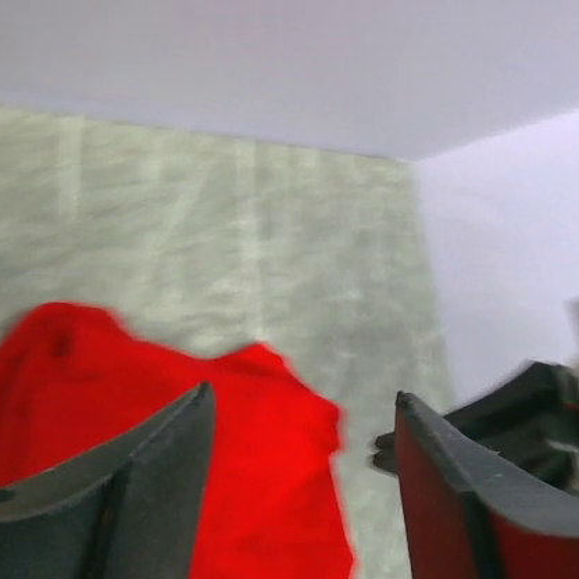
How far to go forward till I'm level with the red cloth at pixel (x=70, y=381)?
2.6 in
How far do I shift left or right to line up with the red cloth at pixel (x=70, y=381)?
left: 4.6 in
